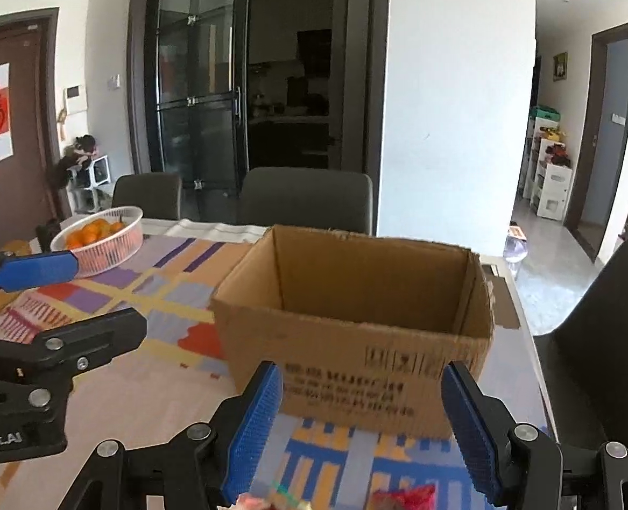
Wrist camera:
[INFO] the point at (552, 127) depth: 2.92m.
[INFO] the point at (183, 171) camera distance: 1.94m.
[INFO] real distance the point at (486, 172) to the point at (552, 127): 2.89m.
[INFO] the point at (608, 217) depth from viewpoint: 1.80m.
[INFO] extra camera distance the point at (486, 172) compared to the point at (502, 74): 0.21m.
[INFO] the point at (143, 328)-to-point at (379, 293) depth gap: 0.25m.
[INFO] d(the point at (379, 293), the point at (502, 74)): 1.19m.
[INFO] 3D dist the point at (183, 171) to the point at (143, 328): 2.04m.
